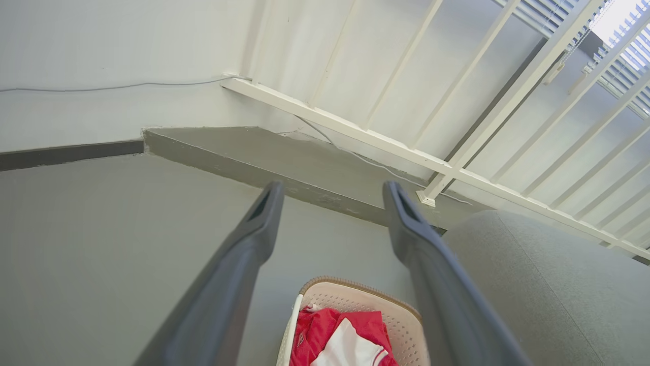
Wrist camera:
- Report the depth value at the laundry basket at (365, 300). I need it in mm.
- From where the picture was taken, the laundry basket at (365, 300) is about 506 mm away.
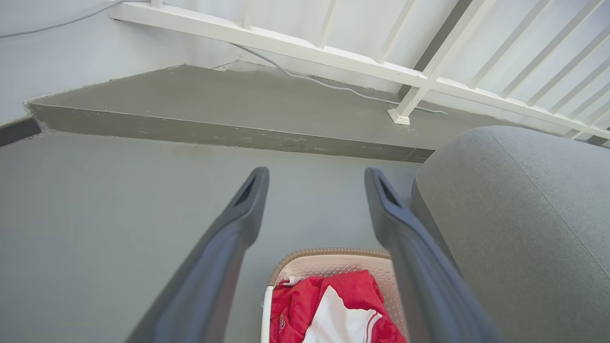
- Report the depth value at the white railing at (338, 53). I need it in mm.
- From where the picture was taken, the white railing at (338, 53) is about 637 mm away.
